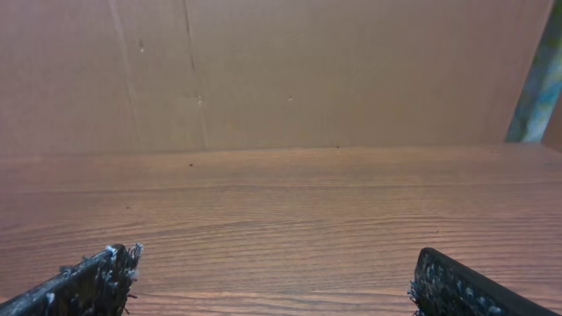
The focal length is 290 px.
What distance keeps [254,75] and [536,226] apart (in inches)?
20.45

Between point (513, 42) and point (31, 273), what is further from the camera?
point (513, 42)

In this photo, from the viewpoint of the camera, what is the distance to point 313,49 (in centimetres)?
56.4

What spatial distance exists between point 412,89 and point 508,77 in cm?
19.4

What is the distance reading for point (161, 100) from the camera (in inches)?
24.06

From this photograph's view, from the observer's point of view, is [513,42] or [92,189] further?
[513,42]

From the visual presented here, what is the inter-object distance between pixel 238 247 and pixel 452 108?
53.4 cm

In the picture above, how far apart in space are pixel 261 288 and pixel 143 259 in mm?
157

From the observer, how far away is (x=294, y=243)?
36.9 cm

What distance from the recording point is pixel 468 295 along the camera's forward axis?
7.0 cm

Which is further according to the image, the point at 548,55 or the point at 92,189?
the point at 548,55

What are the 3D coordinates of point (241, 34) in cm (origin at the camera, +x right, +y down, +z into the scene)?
(-7.3, -23.9, 55.6)

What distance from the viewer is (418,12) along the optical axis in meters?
0.532

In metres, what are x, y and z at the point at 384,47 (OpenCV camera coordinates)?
(0.209, -0.214, 0.559)

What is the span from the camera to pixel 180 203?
18.28 inches

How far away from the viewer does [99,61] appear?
581 millimetres

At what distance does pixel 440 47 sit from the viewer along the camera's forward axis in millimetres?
557

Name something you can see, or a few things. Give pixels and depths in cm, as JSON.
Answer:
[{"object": "plain brown cardboard wall", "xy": [306, 71], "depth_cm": 58.2}]
